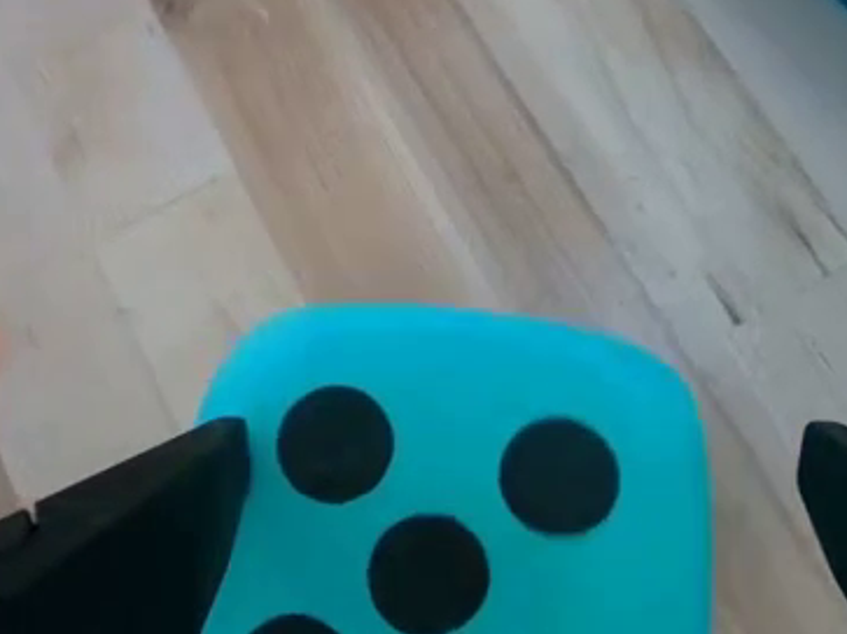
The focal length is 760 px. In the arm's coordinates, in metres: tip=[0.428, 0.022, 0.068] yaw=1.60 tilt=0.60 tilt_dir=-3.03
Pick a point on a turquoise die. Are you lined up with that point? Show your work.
Turquoise die: pixel (540, 586)
Going straight down, the gripper lands at: (529, 448)
Error right in the picture ≈ 0.001 m
Error up in the picture ≈ -0.019 m
Picture right, in the arm's axes = (cos(yaw), sin(yaw)) = (cos(1.60), sin(1.60)) = (-0.029, 1.000)
Picture up, in the arm's axes = (-sin(yaw), cos(yaw)) = (-1.000, -0.029)
Move = error right × picture right + error up × picture up = 0.001 × (-0.029, 1.000) + (-0.019) × (-1.000, -0.029) = (0.019, 0.002) m
Target = tip + move = (0.428, 0.022) + (0.019, 0.002) = (0.447, 0.024) m
Distance to move = √(0.019² + 0.002²) = 0.019 m
Lined up (within 0.02 m)? 0.019 < 0.02, so yes
